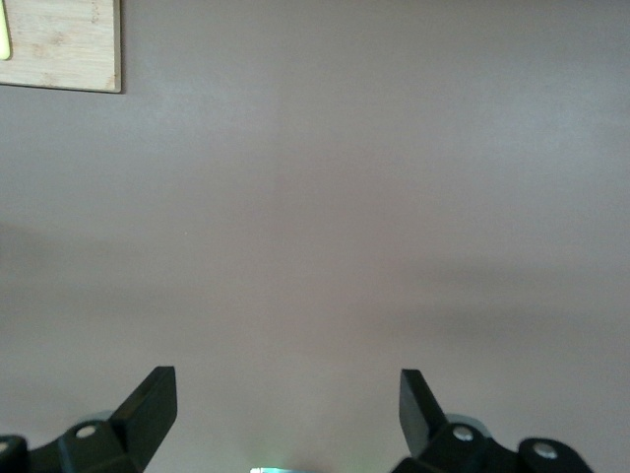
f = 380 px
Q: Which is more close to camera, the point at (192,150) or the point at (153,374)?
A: the point at (153,374)
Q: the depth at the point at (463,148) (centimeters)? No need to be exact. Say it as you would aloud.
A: fifty-six centimetres
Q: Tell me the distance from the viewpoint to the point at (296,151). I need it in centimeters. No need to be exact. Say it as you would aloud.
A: fifty-seven centimetres
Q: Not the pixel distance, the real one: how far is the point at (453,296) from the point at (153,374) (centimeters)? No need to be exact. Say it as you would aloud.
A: fifty-four centimetres
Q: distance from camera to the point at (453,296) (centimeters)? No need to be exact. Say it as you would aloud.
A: sixty centimetres
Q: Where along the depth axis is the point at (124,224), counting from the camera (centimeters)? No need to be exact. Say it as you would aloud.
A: sixty centimetres
